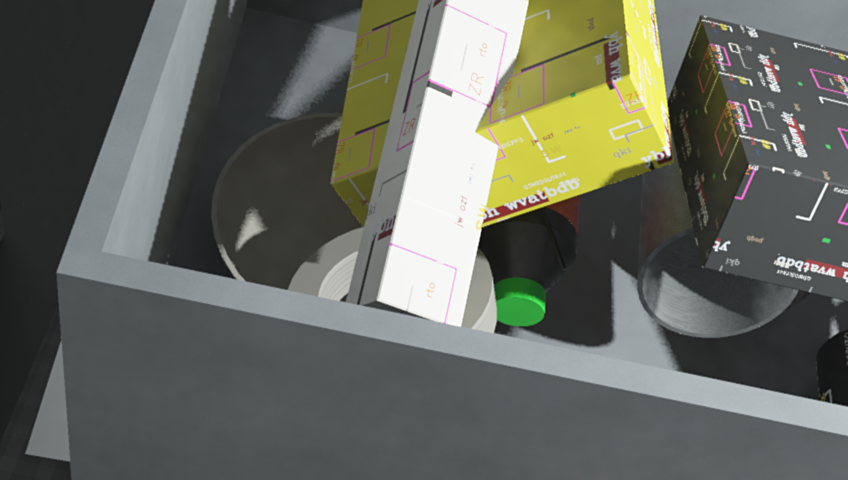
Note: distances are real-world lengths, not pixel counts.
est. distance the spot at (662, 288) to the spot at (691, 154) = 3.8 inches
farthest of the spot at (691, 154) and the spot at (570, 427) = The spot at (691, 154)
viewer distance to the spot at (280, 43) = 34.0 inches
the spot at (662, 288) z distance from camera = 28.1 inches
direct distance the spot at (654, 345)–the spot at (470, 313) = 7.5 inches
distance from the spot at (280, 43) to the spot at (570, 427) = 17.2 inches
